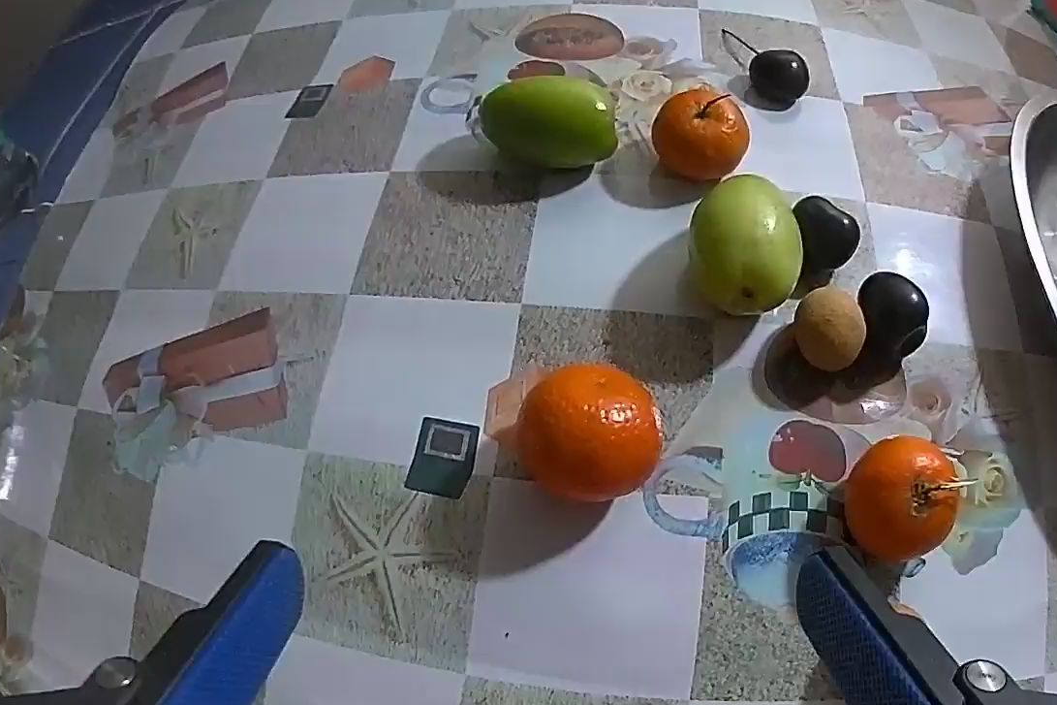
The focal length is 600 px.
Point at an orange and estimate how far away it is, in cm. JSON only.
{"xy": [591, 431], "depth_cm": 15.3}
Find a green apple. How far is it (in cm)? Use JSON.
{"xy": [747, 246], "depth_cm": 16.8}
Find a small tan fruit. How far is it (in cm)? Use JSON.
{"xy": [827, 325], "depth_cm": 17.0}
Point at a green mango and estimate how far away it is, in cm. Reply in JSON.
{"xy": [553, 119], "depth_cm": 20.4}
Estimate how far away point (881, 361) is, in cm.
18.6
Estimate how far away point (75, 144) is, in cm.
29.8
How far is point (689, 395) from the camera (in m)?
0.188
